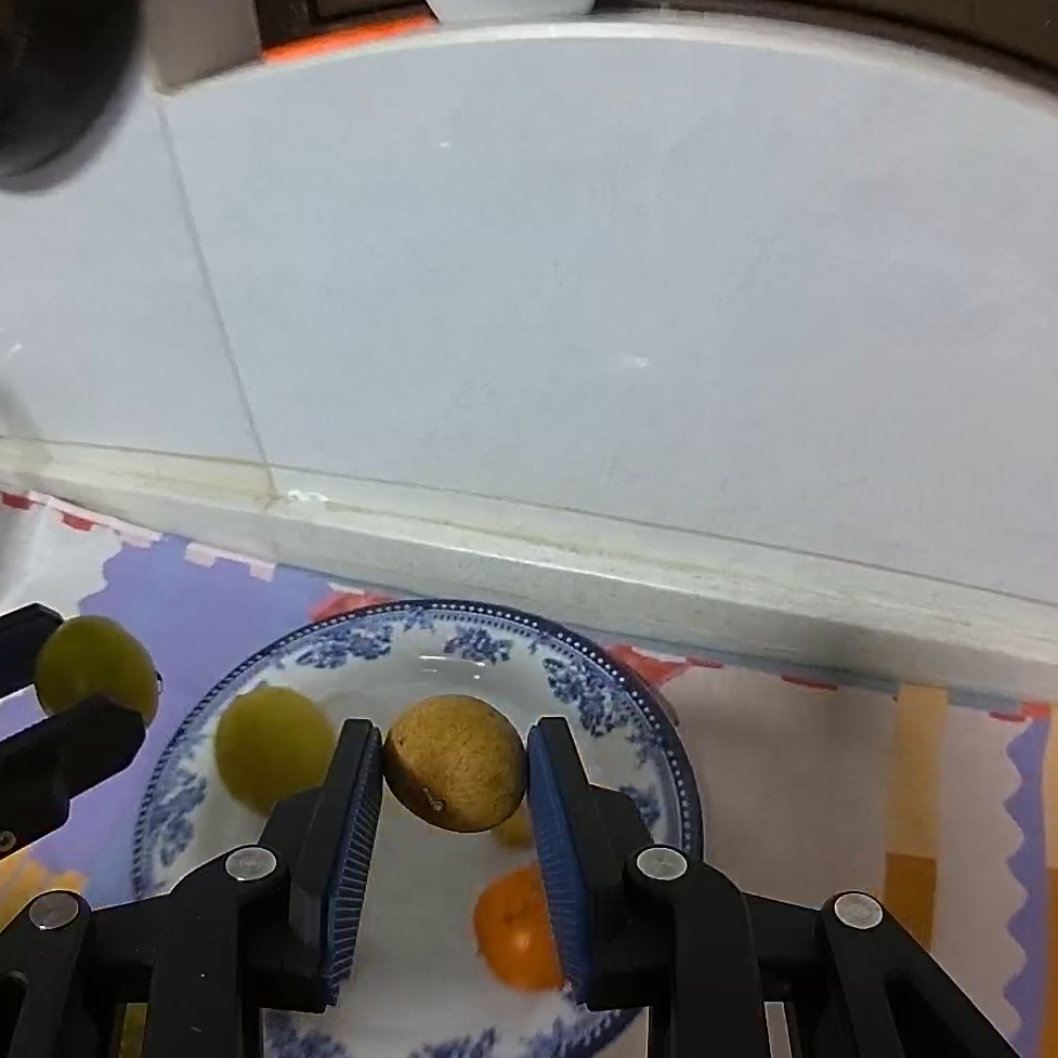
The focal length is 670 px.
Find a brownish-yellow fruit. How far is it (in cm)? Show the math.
Location: (453, 753)
Opposite edges: (455, 695), (455, 831)
Size in the image = 831 - 695 = 136 px
Real size: about 2.4 cm
Distance from the camera = focal length * real size / size in the image = 670 * 2.4 / 136 = 11.8 cm
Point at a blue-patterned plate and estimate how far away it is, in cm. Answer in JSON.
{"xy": [429, 1032], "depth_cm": 17.9}
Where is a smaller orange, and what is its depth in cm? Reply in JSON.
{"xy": [512, 934], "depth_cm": 17.7}
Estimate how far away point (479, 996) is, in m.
0.188
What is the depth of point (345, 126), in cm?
18.7
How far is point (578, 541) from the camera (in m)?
0.278
